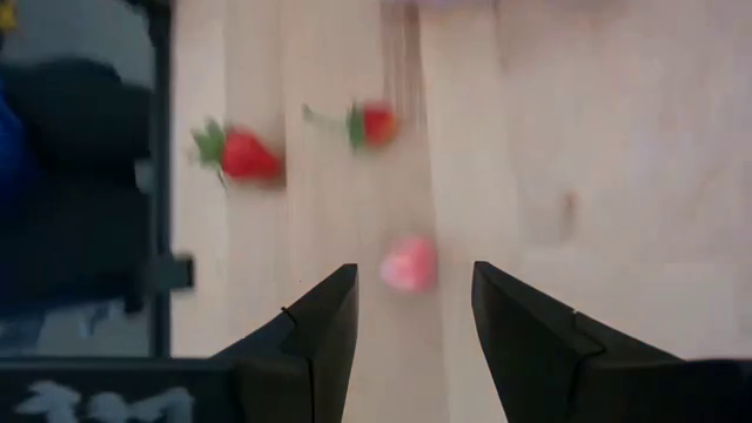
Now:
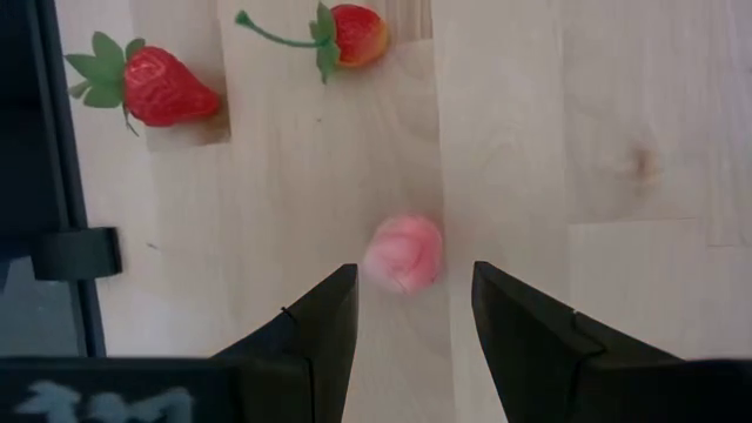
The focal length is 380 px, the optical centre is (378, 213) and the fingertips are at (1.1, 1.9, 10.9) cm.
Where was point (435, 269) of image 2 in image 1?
[430, 278]
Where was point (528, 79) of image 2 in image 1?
[490, 151]
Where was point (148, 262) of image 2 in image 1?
[215, 279]
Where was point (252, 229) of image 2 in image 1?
[297, 253]
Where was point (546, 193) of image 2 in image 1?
[506, 227]
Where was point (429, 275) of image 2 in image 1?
[426, 282]
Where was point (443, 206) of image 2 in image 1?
[436, 236]
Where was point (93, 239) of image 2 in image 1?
[176, 260]
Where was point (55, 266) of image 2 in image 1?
[143, 281]
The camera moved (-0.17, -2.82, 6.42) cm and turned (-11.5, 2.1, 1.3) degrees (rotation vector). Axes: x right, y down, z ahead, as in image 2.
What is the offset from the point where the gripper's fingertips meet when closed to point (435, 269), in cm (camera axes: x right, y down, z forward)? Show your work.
In image 1: (430, 278)
Lens distortion: small
With the camera's turn undone = (430, 278) rotated by (11.5, -2.1, -1.3) degrees = (416, 200)
Parallax in y = 200 - 269 = -69 px
Pixels from centre = 200 - 213 = -13 px
Depth = (focal length * move down - pixels from centre * move ahead) / parallax = (380 * (-2.82) - (-13) * 6.42) / (-69) = (-1071.6 - (-83.46)) / (-69) = -988.14 / (-69) = 14.3 cm
Right of the camera = (x - centre x) * depth / focal length = (435 - 378) * 14.3 / 380 = 2.1 cm
Down from the camera = (y - centre y) * depth / focal length = (269 - 213) * 14.3 / 380 = 2.1 cm
From the fingertips = (right, down, depth) - fingertips = (2.1, 2.1, 14.3) - (1.1, 1.9, 10.9) = (1.0, 0.2, 3.4) cm
If I closed now, would that point be between the fingertips? no
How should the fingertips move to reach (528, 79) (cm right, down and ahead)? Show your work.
In image 1: (490, 151)
Lens distortion: small
With the camera's turn undone = (490, 151) rotated by (11.5, -2.1, -1.3) degrees = (478, 67)
Parallax in x = 478 - 528 = -50 px
Pixels from centre = 478 - 378 = 100 px
Depth = (focal length * move right - pixels from centre * move ahead) / parallax = (380 * (-0.17) - 100 * 6.42) / (-50) = (-64.6 - 642) / (-50) = -706.6 / (-50) = 14.1 cm
Right of the camera = (x - centre x) * depth / focal length = (528 - 378) * 14.1 / 380 = 5.6 cm
Down from the camera = (y - centre y) * depth / focal length = (79 - 213) * 14.1 / 380 = -5.0 cm
From the fingertips = (right, down, depth) - fingertips = (5.6, -5.0, 14.1) - (1.1, 1.9, 10.9) = (4.5, -6.9, 3.2) cm
If I closed now, would that point be between the fingertips? no
